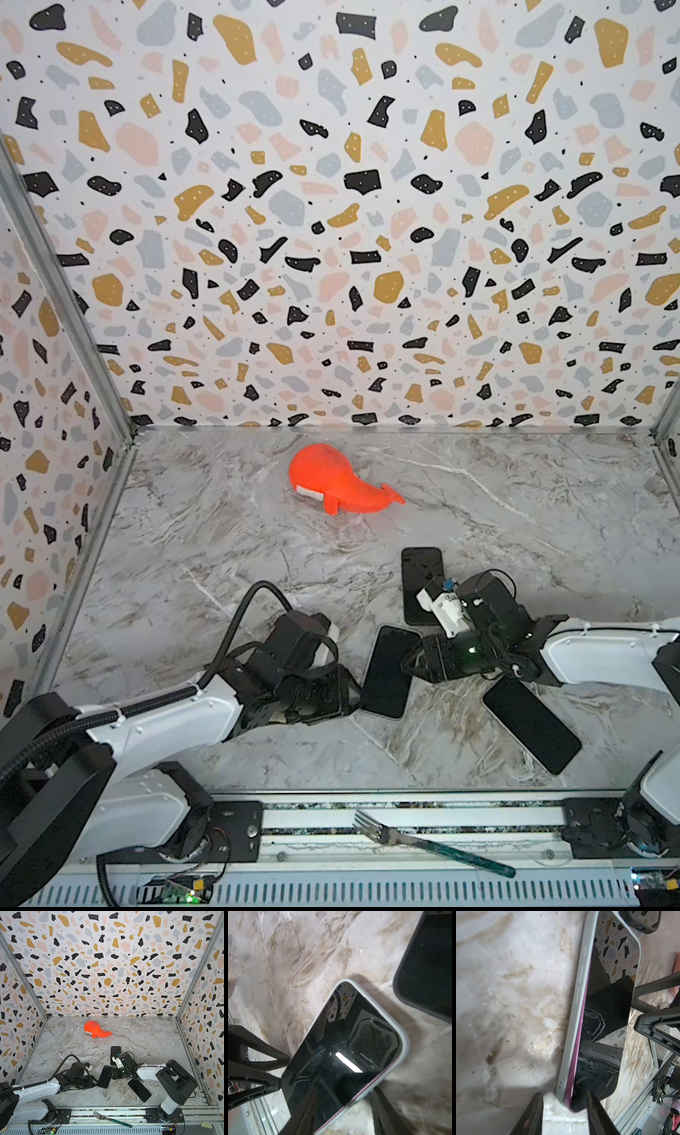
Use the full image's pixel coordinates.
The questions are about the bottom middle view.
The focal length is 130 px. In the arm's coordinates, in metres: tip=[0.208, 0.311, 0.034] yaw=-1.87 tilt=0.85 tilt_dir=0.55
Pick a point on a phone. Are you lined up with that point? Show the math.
Phone: pixel (332, 1046)
Spot straight below the gripper: (346, 1091)
Error right in the picture ≈ -0.017 m
Error up in the picture ≈ 0.030 m
Picture right, in the arm's axes = (cos(yaw), sin(yaw)) = (cos(-1.87), sin(-1.87)) = (-0.295, -0.956)
Picture up, in the arm's axes = (-sin(yaw), cos(yaw)) = (0.956, -0.295)
Move = error right × picture right + error up × picture up = -0.017 × (-0.295, -0.956) + 0.030 × (0.956, -0.295) = (0.034, 0.007) m
Target = tip + move = (0.208, 0.311) + (0.034, 0.007) = (0.242, 0.318) m
Length of the move = √(0.034² + 0.007²) = 0.035 m
Lined up (within 0.02 m)? 0.035 ≥ 0.02, so no
